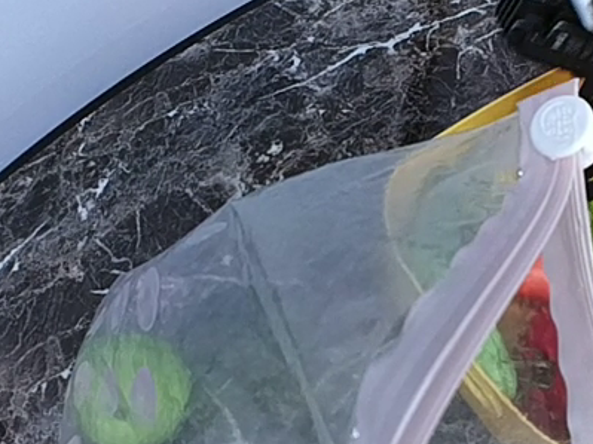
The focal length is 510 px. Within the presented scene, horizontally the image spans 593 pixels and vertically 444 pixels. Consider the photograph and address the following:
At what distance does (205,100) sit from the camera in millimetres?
472

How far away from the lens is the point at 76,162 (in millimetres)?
448

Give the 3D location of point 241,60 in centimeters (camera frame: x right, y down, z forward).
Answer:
(-5.7, -16.2, 49.5)

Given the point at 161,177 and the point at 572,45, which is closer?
the point at 572,45

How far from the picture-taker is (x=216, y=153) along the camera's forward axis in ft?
1.444

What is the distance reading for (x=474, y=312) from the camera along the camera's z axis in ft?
0.289

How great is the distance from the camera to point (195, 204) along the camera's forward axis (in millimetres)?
417

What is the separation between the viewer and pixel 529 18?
0.538 ft

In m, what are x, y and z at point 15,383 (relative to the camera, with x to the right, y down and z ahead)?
(-0.227, 0.125, 0.353)

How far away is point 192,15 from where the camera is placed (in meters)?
0.524

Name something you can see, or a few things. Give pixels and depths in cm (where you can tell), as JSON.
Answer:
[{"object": "pinkish zipper", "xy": [462, 327], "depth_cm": 8.6}, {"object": "zip-top bag", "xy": [277, 327]}]

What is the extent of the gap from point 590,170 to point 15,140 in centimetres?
49.7

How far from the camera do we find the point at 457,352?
0.084 m

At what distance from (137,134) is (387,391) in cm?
42.3

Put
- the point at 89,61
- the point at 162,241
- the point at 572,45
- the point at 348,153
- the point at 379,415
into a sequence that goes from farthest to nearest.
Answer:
the point at 89,61
the point at 348,153
the point at 162,241
the point at 572,45
the point at 379,415

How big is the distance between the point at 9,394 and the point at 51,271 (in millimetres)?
108

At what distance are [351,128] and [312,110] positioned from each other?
4.1 cm

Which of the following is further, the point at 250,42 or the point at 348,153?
the point at 250,42
